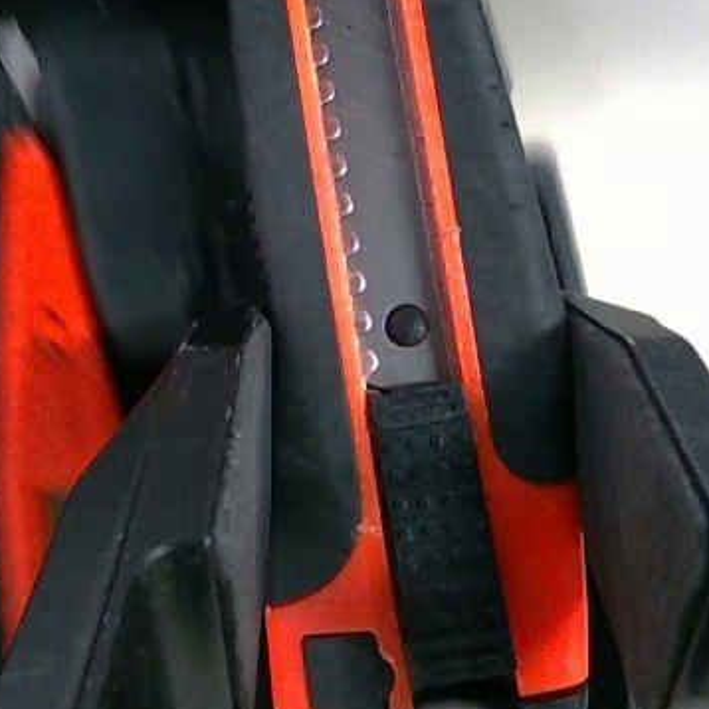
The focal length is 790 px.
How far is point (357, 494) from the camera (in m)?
0.091
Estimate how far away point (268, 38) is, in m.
0.106
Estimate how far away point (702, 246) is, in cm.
15.8
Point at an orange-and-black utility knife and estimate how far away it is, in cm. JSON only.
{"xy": [426, 567], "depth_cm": 8.9}
